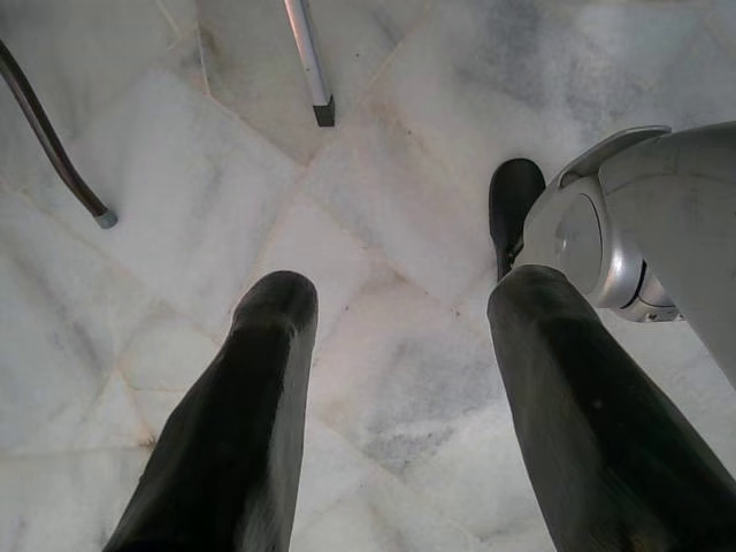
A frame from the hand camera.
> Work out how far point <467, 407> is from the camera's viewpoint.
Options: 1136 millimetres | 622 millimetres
622 millimetres
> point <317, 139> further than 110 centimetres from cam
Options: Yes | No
No
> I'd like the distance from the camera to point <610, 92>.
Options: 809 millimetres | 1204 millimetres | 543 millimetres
543 millimetres
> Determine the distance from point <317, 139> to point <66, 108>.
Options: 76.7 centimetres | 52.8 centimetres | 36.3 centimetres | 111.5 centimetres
36.3 centimetres
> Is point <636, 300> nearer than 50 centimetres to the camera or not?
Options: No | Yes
Yes
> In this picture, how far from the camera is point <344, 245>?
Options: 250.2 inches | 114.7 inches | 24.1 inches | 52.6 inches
24.1 inches
